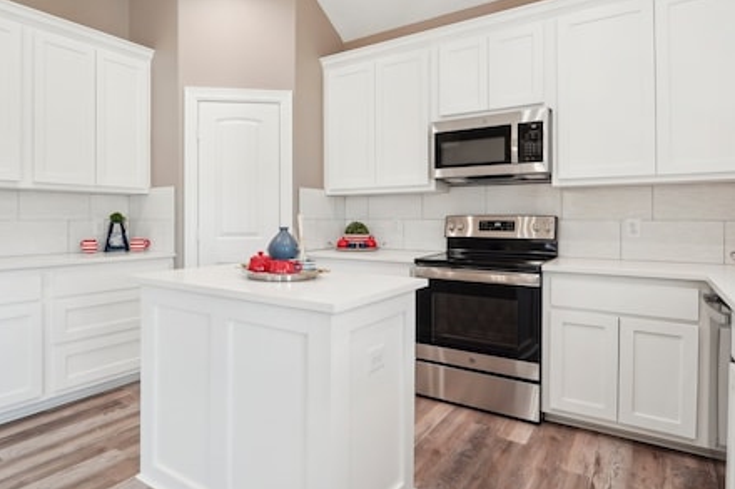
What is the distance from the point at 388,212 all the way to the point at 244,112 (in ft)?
4.53

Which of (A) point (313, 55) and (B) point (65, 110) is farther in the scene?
(A) point (313, 55)

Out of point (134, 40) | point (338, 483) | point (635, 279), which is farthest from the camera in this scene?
point (134, 40)

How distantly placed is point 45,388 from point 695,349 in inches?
136

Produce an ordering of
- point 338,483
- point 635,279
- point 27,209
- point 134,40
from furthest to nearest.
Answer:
point 134,40, point 27,209, point 635,279, point 338,483

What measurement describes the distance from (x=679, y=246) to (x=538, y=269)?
2.93ft

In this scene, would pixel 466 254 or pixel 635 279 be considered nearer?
pixel 635 279

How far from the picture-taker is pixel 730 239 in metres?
2.87

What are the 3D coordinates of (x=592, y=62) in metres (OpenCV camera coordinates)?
(1.26, -1.04, 2.84)

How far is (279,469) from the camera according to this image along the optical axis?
1.63 meters

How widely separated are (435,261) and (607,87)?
1372 mm

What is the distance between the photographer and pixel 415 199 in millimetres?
3816

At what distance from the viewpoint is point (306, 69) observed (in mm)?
3656

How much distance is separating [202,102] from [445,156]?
179 cm

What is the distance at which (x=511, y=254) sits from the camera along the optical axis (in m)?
3.32

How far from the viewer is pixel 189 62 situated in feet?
11.0

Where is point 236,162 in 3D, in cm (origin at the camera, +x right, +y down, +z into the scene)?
(-99, -62, 349)

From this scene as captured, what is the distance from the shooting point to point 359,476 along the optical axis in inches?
66.7

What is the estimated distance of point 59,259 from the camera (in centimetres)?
275

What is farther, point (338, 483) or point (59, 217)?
point (59, 217)

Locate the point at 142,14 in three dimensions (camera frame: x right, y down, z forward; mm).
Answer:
(-1792, -1836, 3566)

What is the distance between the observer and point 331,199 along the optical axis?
399 centimetres

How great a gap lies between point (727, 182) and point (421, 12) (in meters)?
2.26
